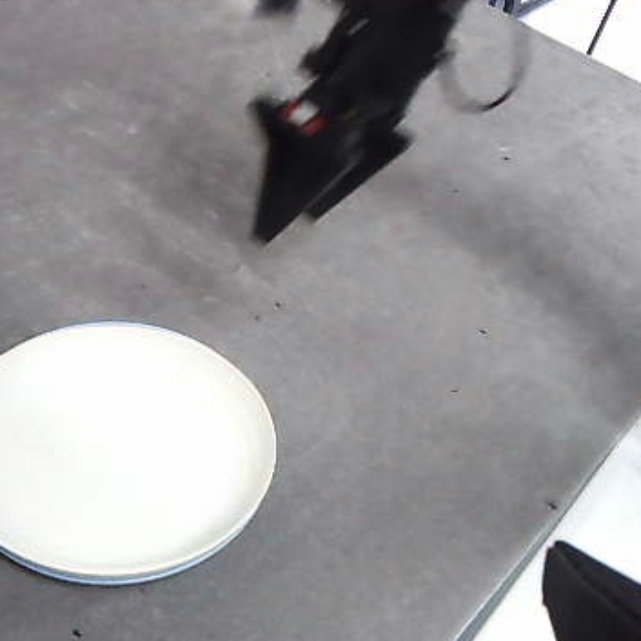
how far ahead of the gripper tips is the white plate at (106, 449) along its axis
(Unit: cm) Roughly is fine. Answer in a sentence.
I'd say 38 centimetres.
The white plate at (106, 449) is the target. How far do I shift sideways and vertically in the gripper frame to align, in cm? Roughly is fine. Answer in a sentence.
Move the gripper 9 centimetres to the left and 16 centimetres down.
